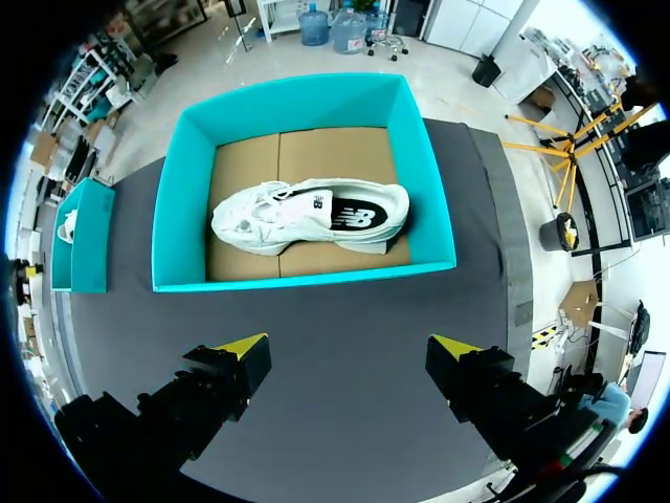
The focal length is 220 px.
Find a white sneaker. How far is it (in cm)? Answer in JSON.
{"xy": [357, 214], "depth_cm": 30.4}
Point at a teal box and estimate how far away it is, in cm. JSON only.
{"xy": [336, 100], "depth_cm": 29.5}
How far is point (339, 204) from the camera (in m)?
0.305
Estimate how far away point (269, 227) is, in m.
0.265
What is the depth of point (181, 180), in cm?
25.7
